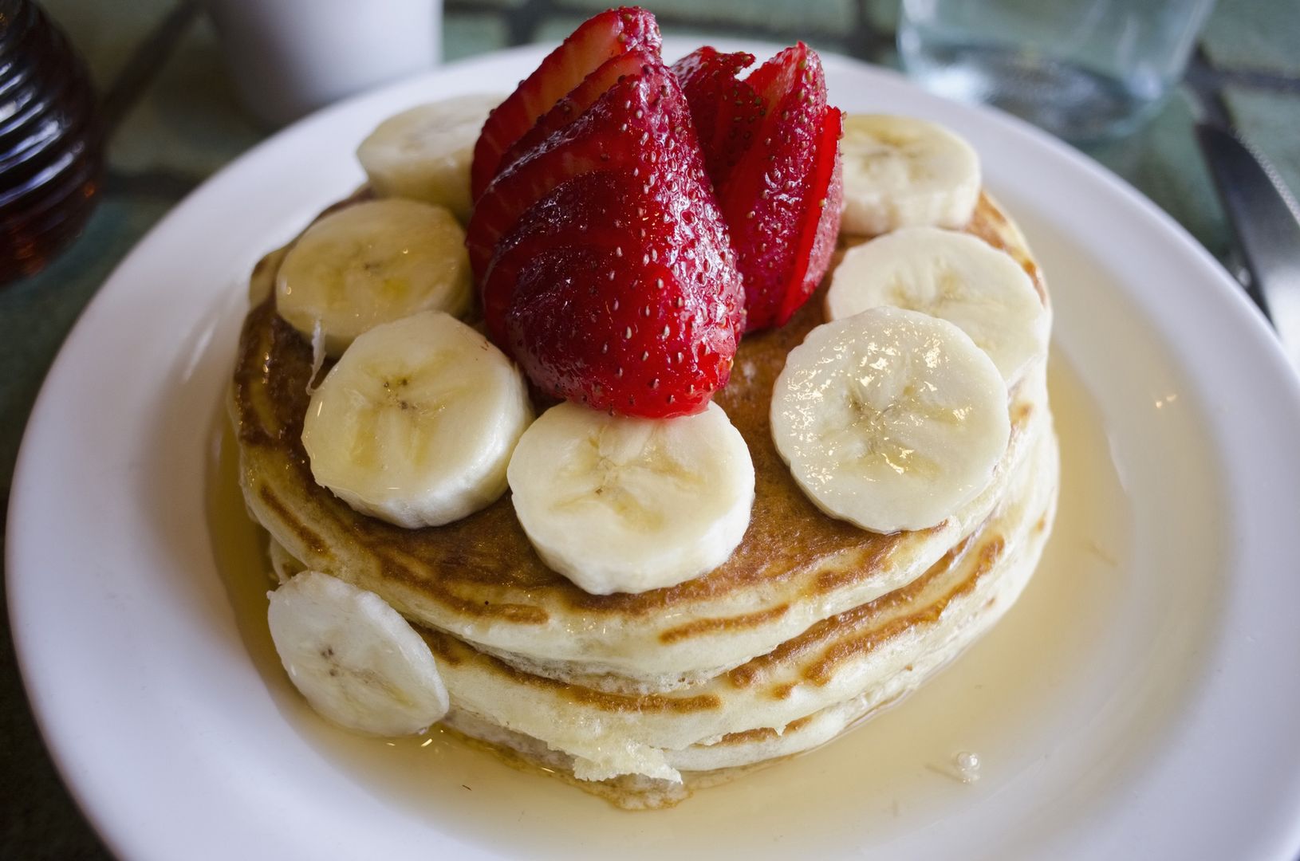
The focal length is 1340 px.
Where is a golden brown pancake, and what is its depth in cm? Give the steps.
Location: (685, 638)
Edge pixels: (276, 560), (1010, 599)
Apparent size = sqrt((1010 - 276)**2 + (599 - 560)**2) = 735 px
Real size ~ 10.8 cm
Distance from the camera = focal length * real size / apparent size = 1340 * 10.8 / 735 = 19.7 cm
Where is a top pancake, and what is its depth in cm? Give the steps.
Location: (549, 605)
Edge pixels: (250, 508), (959, 540)
Apparent size = sqrt((959 - 250)**2 + (540 - 508)**2) = 710 px
Real size ~ 10.2 cm
Distance from the camera = focal length * real size / apparent size = 1340 * 10.2 / 710 = 19.3 cm
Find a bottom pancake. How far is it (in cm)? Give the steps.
Location: (759, 689)
Edge pixels: (454, 728), (1033, 572)
Apparent size = sqrt((1033 - 454)**2 + (728 - 572)**2) = 600 px
Real size ~ 9.0 cm
Distance from the camera = focal length * real size / apparent size = 1340 * 9.0 / 600 = 20.1 cm
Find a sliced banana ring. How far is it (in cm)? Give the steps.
Location: (633, 497)
Edge pixels: (511, 491), (753, 499)
Apparent size = sqrt((753 - 511)**2 + (499 - 491)**2) = 242 px
Real size ~ 3.4 cm
Distance from the camera = focal length * real size / apparent size = 1340 * 3.4 / 242 = 18.8 cm
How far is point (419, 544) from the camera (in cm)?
19.5
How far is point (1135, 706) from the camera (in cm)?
20.4
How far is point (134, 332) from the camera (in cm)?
23.8
